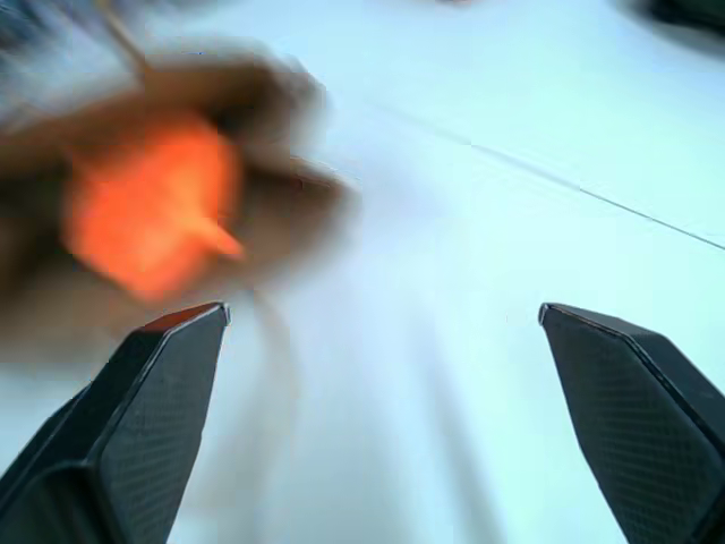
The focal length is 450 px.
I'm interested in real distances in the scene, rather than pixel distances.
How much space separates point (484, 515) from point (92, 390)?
147 mm

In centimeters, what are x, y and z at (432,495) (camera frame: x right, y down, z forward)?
(2.9, 8.7, 17.0)

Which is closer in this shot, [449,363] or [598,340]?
[598,340]

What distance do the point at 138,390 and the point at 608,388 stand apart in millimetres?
75

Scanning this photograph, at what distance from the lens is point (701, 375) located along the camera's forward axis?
0.064 metres

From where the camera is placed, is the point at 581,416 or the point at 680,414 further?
the point at 581,416

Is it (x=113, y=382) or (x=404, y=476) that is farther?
(x=404, y=476)

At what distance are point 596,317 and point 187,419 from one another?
0.255ft

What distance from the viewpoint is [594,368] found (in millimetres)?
81

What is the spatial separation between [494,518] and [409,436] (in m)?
0.044

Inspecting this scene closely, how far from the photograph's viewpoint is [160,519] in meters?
0.067

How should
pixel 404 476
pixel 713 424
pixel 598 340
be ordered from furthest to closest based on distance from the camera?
pixel 404 476
pixel 598 340
pixel 713 424

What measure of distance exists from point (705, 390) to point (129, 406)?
0.080 meters

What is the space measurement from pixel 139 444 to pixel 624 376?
0.075 metres

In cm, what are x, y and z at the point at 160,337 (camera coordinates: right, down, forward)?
(-3.2, 1.1, 7.2)

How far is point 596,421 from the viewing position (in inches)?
3.17

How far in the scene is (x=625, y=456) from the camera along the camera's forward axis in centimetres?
7.2

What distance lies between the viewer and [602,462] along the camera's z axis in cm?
7.9

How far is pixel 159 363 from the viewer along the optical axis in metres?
0.068

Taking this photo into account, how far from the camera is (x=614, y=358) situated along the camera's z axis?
0.074m

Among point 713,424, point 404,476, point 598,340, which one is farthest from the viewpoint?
point 404,476

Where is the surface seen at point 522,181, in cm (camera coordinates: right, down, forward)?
(10.4, -5.6, 28.0)

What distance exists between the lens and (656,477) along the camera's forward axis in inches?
2.55
